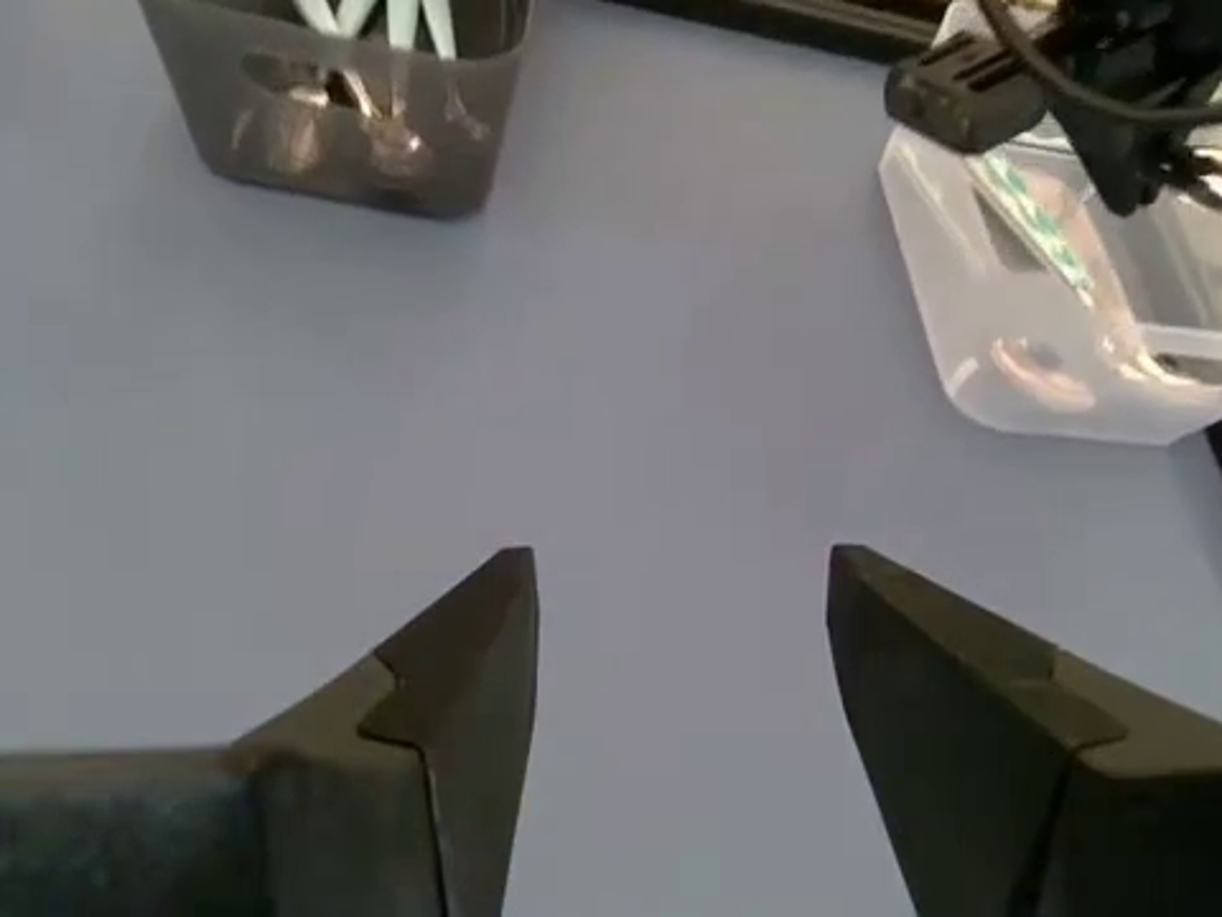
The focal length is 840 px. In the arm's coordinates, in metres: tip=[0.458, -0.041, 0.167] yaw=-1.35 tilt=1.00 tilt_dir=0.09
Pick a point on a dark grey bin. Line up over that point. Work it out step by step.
Dark grey bin: at (347, 118)
Spot straight below the gripper: (515, 843)
Offset right in the image ≈ -0.086 m
Offset up in the image ≈ 0.228 m
Image right, in the arm's axes = (cos(yaw), sin(yaw)) = (cos(-1.35), sin(-1.35)) = (0.219, -0.976)
Image up, in the arm's axes = (-sin(yaw), cos(yaw)) = (0.976, 0.219)
Move = offset right × image right + offset up × image up = -0.086 × (0.219, -0.976) + 0.228 × (0.976, 0.219) = (0.204, 0.134) m
Target = tip + move = (0.458, -0.041) + (0.204, 0.134) = (0.662, 0.093) m
Length of the move = √(0.204² + 0.134²) = 0.244 m
Already lined up (within 0.02 m)? 0.244 ≥ 0.02, so no
